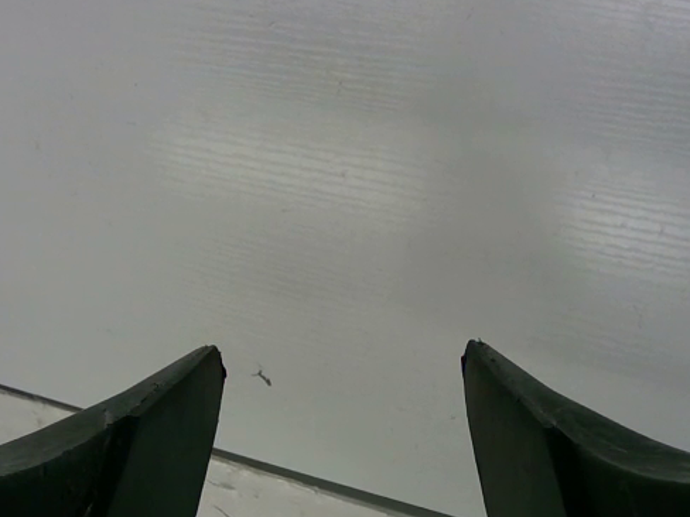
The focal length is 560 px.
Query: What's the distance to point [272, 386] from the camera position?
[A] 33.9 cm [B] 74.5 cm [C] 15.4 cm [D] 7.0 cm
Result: [A] 33.9 cm
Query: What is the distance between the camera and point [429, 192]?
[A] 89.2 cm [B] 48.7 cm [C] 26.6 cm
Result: [C] 26.6 cm
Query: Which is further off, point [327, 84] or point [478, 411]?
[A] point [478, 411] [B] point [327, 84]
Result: [B] point [327, 84]
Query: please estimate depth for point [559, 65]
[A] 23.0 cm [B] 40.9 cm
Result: [A] 23.0 cm
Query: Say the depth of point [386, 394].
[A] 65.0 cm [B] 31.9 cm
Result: [B] 31.9 cm
